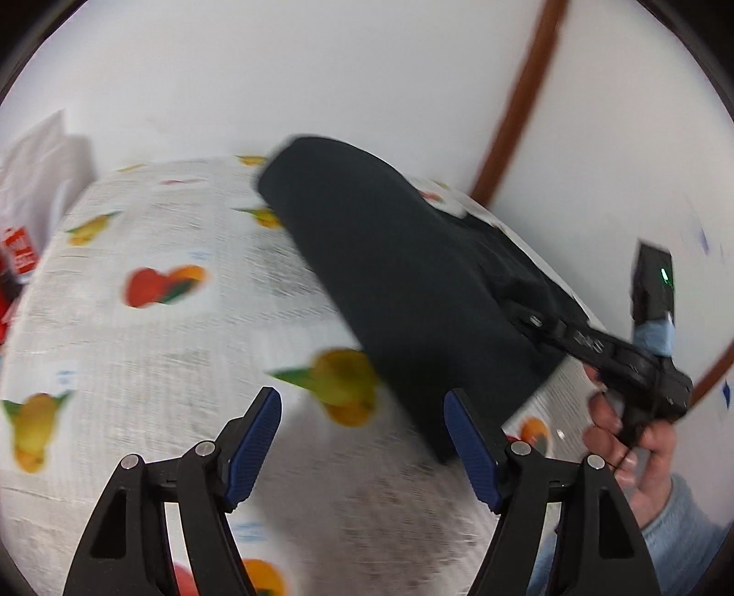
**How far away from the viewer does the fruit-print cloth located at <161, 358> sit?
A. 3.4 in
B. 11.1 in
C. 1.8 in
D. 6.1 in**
D.

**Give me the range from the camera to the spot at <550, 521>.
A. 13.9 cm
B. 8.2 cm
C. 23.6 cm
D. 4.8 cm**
A.

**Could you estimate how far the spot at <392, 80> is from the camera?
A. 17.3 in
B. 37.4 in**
A.

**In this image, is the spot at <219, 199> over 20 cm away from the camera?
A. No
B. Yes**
B.

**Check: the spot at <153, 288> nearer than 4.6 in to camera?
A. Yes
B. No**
B.

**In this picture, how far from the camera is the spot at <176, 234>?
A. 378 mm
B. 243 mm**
B.

